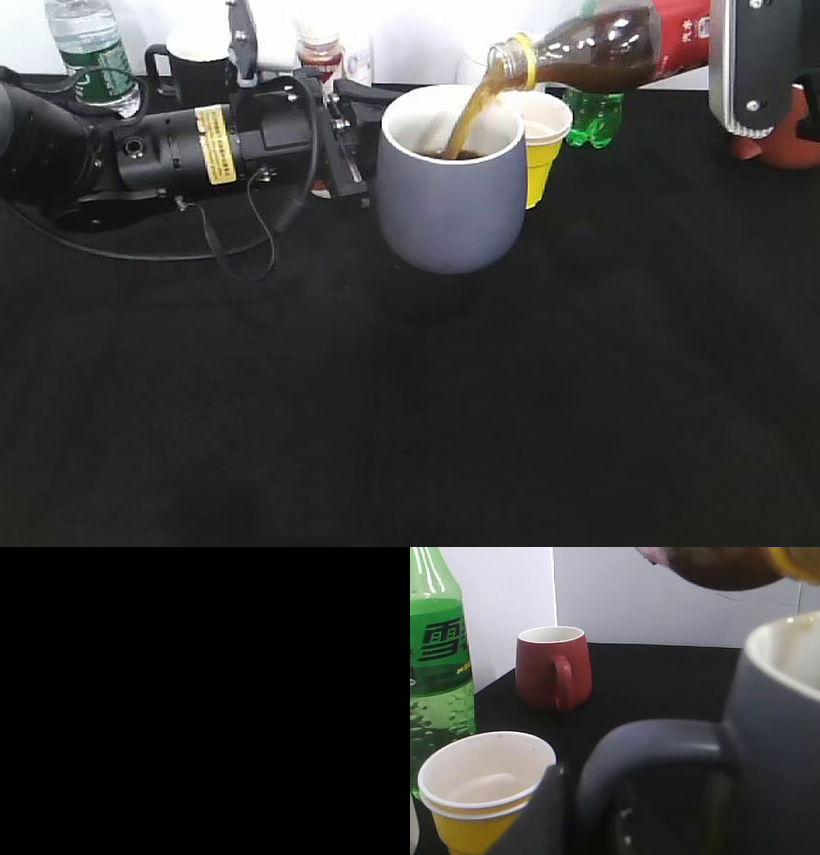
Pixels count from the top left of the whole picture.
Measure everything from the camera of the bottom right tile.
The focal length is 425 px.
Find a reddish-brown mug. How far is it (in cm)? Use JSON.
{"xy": [551, 669], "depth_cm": 46.1}
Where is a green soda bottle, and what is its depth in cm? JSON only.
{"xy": [426, 635], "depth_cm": 29.4}
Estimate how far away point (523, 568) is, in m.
0.65
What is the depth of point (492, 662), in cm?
59.3
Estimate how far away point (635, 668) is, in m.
0.61
